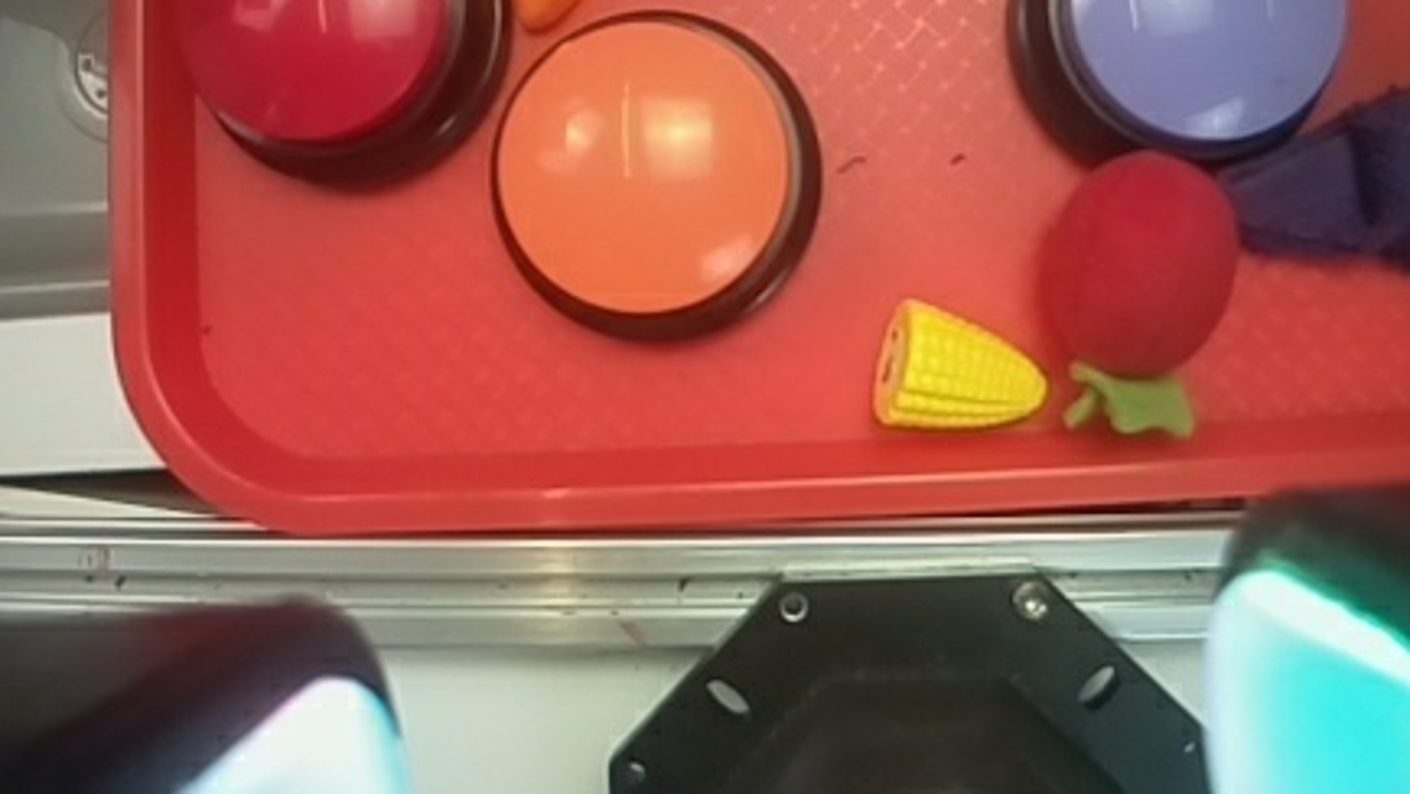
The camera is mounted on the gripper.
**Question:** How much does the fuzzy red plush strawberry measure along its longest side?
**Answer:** 6.7 cm

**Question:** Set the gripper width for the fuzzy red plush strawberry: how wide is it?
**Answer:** 4.3 cm

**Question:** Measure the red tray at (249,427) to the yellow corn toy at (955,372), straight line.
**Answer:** 19.2 cm

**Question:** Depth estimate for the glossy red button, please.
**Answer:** 25.8 cm

